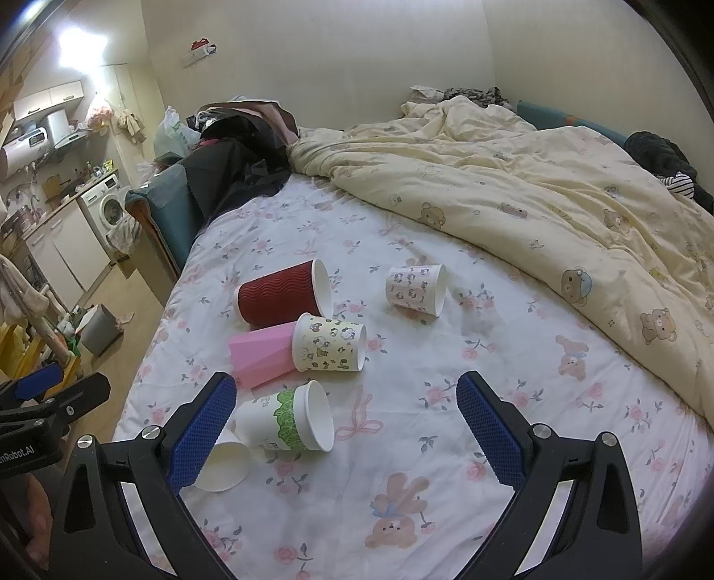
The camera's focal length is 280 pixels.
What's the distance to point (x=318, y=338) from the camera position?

I'd say 0.289 m.

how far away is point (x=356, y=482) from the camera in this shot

Somewhere near 0.217 m.

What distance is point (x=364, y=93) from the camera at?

Around 1.200 m.

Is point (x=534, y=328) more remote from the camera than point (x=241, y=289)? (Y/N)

N

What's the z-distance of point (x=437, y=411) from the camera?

Roughly 0.261 m from the viewpoint.

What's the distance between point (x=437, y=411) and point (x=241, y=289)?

Around 0.299 m, point to point.

